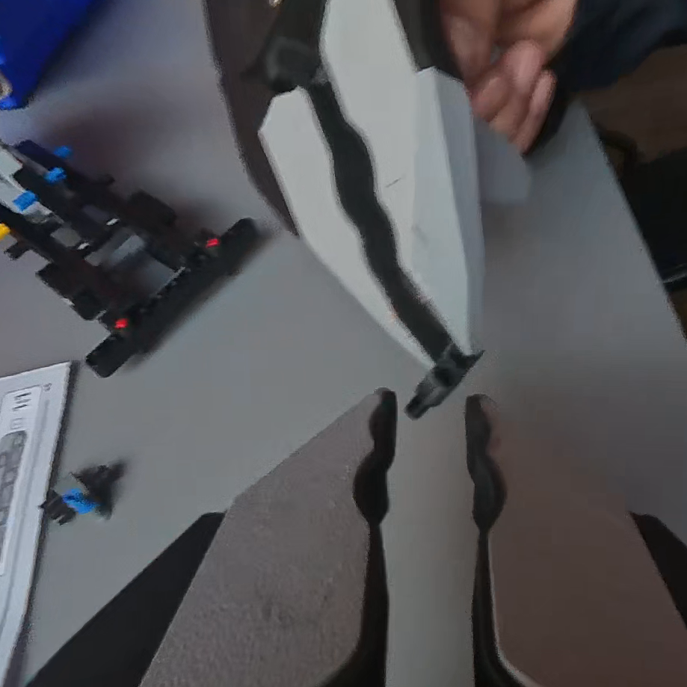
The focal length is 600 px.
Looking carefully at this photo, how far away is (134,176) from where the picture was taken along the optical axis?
34.4 cm

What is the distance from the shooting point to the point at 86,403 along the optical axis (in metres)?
0.255

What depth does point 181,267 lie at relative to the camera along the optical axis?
0.890ft

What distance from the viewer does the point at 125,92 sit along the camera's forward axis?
397 mm

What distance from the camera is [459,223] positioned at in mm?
148

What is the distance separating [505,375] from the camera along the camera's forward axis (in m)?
0.210

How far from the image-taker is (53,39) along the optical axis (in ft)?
1.398

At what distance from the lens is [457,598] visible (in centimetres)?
16.5

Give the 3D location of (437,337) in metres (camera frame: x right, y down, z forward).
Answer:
(0.025, -0.001, 0.157)

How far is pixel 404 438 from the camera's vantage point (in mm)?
205

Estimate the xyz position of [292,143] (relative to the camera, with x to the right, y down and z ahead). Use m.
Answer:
(-0.012, -0.055, 0.194)

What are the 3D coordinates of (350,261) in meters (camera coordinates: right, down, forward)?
(0.004, -0.021, 0.174)

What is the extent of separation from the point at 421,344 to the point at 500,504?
0.070m
